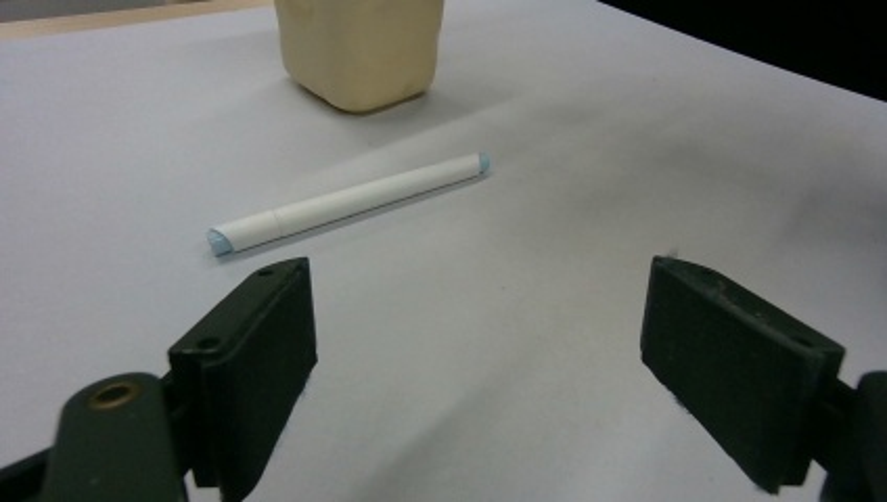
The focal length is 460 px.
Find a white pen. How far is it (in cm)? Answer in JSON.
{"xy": [348, 203], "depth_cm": 21.2}
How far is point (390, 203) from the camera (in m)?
0.230
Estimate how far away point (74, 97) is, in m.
0.264
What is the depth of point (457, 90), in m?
0.332
